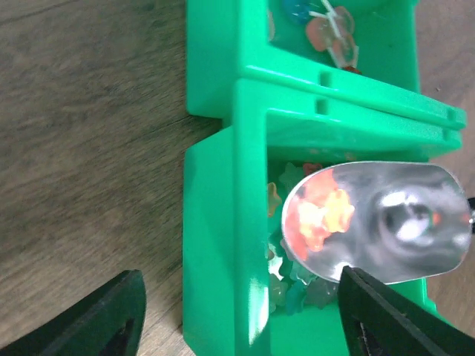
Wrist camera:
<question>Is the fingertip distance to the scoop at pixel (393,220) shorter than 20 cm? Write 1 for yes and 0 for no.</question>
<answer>1</answer>
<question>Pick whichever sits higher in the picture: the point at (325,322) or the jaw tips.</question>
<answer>the jaw tips</answer>
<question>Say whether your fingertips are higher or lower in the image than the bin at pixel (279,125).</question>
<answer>lower</answer>
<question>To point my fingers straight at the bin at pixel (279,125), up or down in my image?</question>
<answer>up</answer>
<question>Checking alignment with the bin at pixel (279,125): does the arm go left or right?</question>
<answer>right</answer>
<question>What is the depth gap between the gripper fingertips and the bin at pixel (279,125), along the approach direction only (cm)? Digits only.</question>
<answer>3.6</answer>
